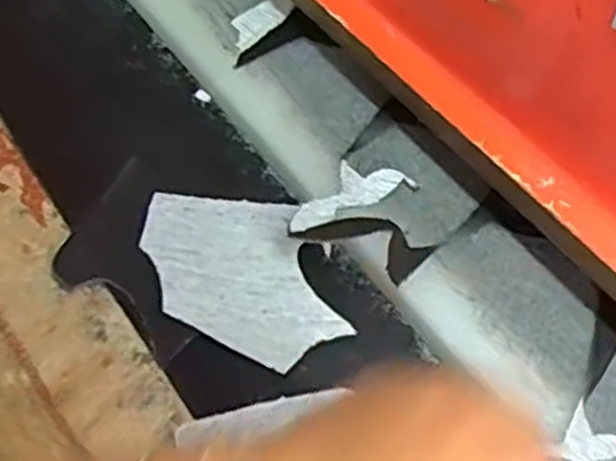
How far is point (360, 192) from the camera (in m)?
0.518
